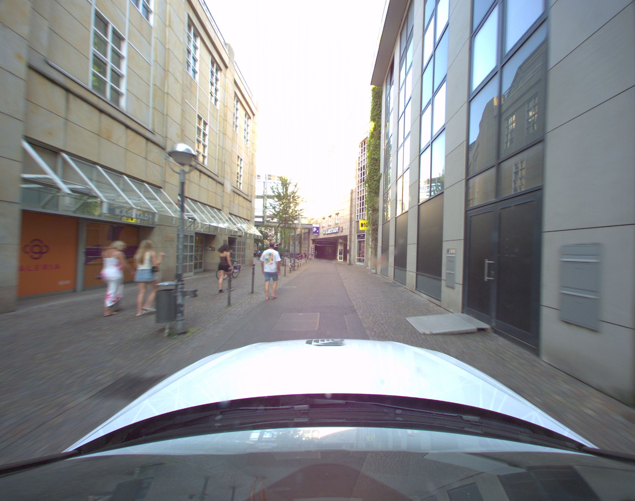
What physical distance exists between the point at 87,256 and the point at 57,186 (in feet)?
8.41

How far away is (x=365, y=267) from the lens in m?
21.7

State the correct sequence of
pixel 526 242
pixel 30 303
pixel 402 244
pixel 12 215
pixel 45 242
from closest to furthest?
pixel 526 242 → pixel 12 215 → pixel 30 303 → pixel 45 242 → pixel 402 244

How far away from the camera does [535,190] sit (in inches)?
137

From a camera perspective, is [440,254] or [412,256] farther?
[412,256]

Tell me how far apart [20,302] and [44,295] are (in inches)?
61.1

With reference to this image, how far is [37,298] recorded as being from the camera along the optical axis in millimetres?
6390

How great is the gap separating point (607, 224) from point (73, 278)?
38.7 ft

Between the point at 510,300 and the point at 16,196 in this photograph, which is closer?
the point at 510,300

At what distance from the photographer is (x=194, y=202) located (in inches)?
476

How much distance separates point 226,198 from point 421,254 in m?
12.6

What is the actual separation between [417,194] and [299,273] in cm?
988

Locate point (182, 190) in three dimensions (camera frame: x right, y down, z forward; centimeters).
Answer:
(-263, -109, 450)

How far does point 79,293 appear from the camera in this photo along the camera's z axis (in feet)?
23.9

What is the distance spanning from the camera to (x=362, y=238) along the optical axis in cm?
2381

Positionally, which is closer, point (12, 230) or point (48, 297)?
point (12, 230)

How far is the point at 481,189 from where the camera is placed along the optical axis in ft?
17.5

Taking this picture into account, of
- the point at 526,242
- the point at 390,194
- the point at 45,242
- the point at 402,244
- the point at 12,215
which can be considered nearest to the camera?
the point at 526,242

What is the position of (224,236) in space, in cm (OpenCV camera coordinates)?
(-624, -81, 1519)

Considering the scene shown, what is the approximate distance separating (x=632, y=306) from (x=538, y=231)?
135cm

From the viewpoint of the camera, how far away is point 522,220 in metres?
3.71

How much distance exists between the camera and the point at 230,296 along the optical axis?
7776 mm

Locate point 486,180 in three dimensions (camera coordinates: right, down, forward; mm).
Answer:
(3605, -1477, 5204)
